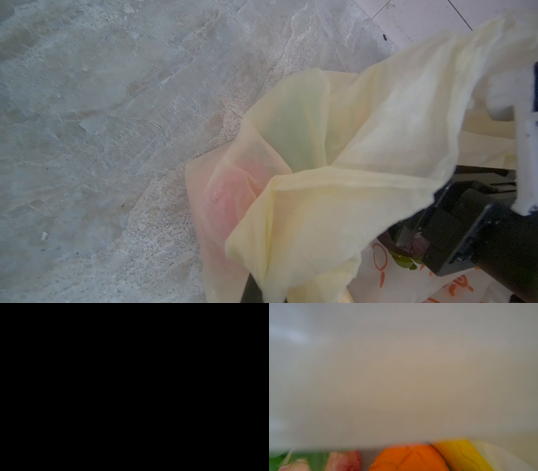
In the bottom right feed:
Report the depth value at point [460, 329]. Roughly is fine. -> 18 centimeters.
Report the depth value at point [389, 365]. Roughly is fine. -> 16 centimeters.
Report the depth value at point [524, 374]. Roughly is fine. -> 16 centimeters.
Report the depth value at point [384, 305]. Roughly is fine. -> 18 centimeters.
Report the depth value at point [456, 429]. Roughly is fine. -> 14 centimeters.
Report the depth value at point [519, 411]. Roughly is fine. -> 15 centimeters.
